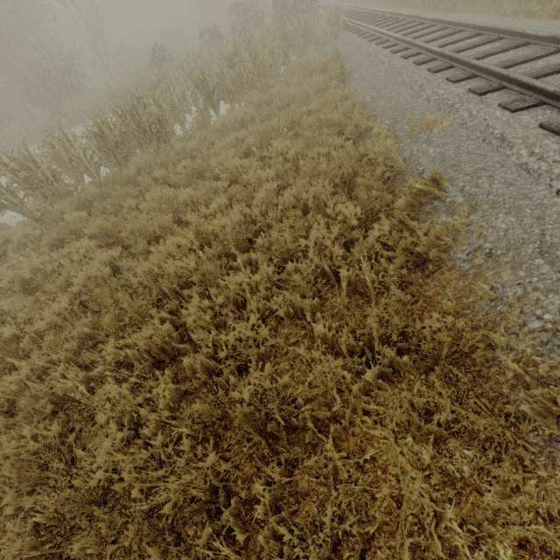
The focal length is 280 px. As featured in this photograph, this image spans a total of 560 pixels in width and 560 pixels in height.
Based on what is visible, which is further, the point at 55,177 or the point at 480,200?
the point at 55,177

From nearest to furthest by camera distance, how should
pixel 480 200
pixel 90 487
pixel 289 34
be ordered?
pixel 90 487 → pixel 480 200 → pixel 289 34

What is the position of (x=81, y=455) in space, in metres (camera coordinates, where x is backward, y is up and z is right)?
(-2.91, -1.82, -2.06)

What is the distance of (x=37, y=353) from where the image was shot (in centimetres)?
380

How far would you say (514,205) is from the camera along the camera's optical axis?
329cm

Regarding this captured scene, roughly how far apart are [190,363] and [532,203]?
4.37m

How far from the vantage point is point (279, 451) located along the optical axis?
266 centimetres

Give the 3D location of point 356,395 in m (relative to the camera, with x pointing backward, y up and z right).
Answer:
(-2.82, -1.16, 0.77)

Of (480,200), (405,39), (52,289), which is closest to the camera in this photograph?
(480,200)

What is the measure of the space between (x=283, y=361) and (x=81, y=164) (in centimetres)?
1048

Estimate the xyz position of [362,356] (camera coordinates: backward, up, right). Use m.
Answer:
(-3.07, -0.84, 0.91)

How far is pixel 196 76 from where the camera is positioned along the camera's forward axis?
11898mm

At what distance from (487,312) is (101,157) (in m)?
12.0

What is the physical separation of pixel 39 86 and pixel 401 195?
1162 inches

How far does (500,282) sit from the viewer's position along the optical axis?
284cm

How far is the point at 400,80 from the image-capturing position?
733cm

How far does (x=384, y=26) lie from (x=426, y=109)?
10.0 metres

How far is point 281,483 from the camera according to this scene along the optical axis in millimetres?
2389

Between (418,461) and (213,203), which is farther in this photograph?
(213,203)

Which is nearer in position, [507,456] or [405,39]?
[507,456]

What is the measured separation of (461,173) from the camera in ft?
13.1

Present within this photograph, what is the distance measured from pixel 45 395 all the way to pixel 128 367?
3.10ft

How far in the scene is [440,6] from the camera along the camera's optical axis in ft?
41.4
